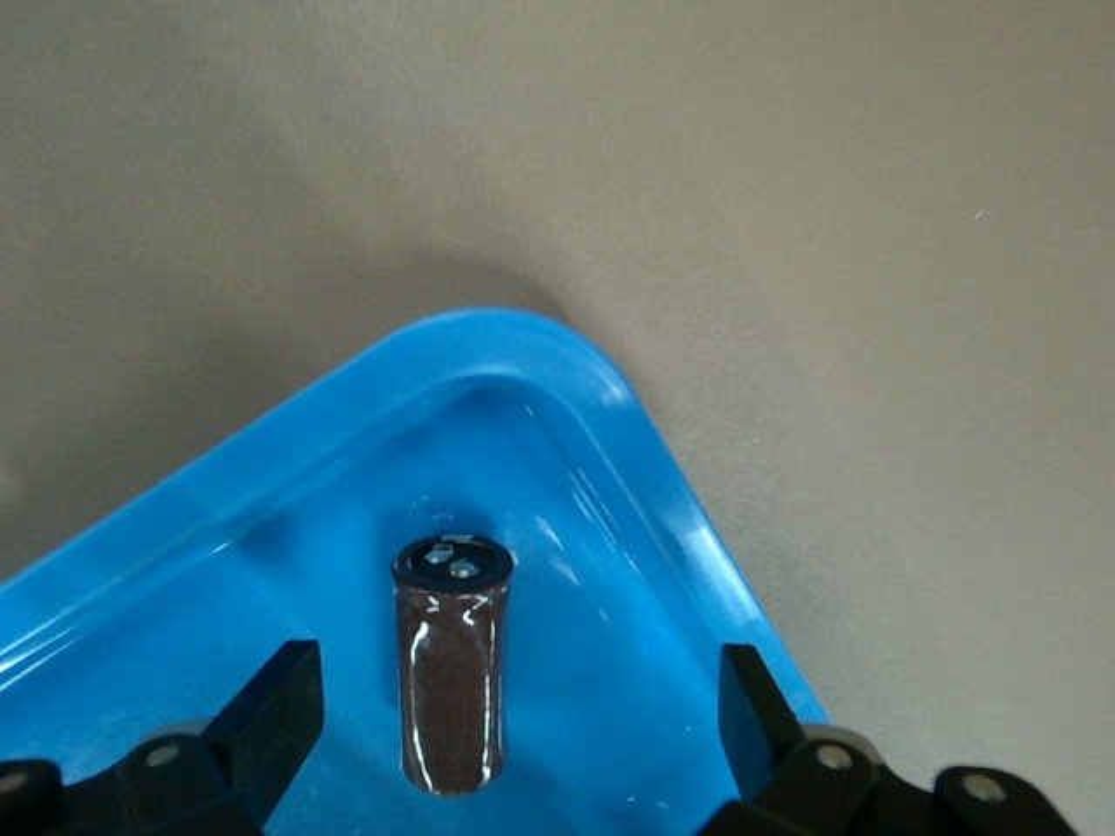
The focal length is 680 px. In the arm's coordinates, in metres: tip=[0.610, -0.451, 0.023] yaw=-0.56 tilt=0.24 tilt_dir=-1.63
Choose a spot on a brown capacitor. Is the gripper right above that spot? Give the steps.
Brown capacitor: at (450, 662)
Where the gripper would land: (514, 615)
Gap right in the image ≈ -0.016 m
Gap up in the image ≈ 0.005 m, after correcting for the viewing angle (in raw pixels, the point is below the landing spot)
Image right, in the arm's axes = (cos(yaw), sin(yaw)) = (cos(-0.56), sin(-0.56)) = (0.847, -0.531)
Image up, in the arm's axes = (-sin(yaw), cos(yaw)) = (0.531, 0.847)
Move = gap right * image right + gap up * image up = -0.016 * (0.847, -0.531) + 0.005 * (0.531, 0.847) = (-0.011, 0.013) m
New position = tip + move = (0.610, -0.451) + (-0.011, 0.013) = (0.599, -0.438) m
Length of the move = sqrt((-0.011)^2 + 0.013^2) = 0.017 m
Lined up (within 0.02 m)? 0.017 < 0.02, so yes
